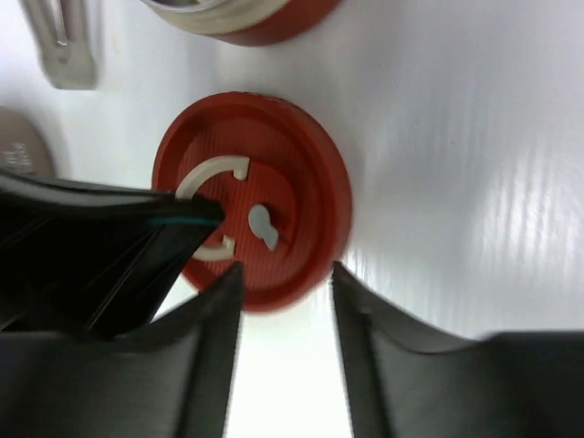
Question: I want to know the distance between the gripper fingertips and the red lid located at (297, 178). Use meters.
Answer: 0.045 meters

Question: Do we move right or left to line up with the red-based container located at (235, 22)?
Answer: left

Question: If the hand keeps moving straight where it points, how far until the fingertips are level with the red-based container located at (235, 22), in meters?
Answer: 0.061 meters

